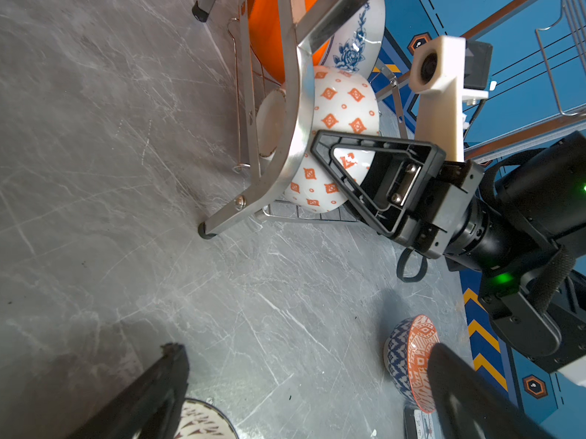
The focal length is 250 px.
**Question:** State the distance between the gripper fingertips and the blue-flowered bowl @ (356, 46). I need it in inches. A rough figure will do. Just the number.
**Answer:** 10

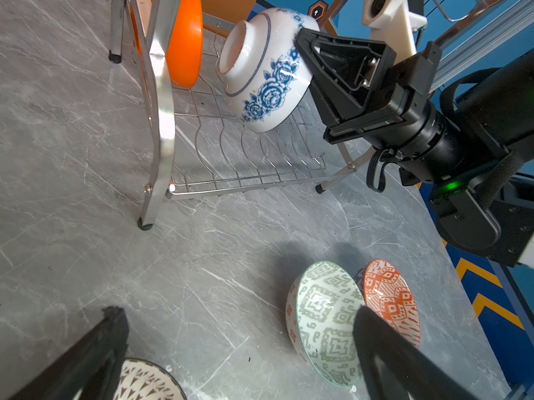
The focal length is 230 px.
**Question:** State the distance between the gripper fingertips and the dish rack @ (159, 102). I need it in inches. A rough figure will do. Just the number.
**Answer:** 5

